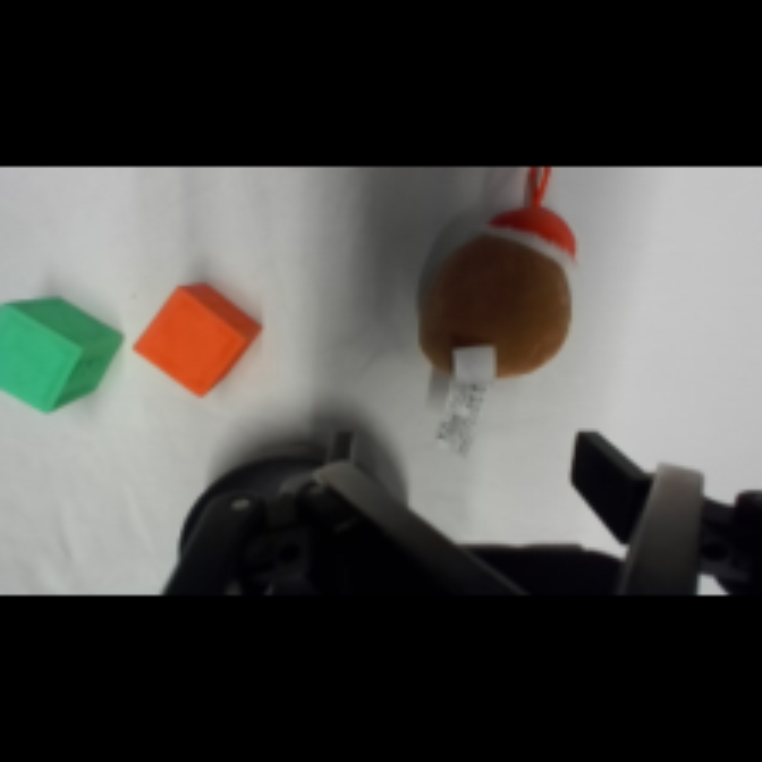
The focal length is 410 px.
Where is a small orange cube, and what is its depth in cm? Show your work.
Location: (195, 338)
Opposite edges: (160, 309), (233, 364)
Size in the image = sqrt((233 - 160)^2 + (364 - 309)^2) = 91 px
Actual size: about 5.8 cm
Depth = focal length * actual size / size in the image = 410 * 5.8 / 91 = 26.1 cm
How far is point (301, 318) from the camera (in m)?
0.33
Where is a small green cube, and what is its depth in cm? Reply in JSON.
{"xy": [56, 352], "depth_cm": 27.5}
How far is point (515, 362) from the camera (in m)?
0.27
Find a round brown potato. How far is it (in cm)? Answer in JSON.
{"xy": [498, 307], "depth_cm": 25.6}
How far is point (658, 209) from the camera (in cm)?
31.9
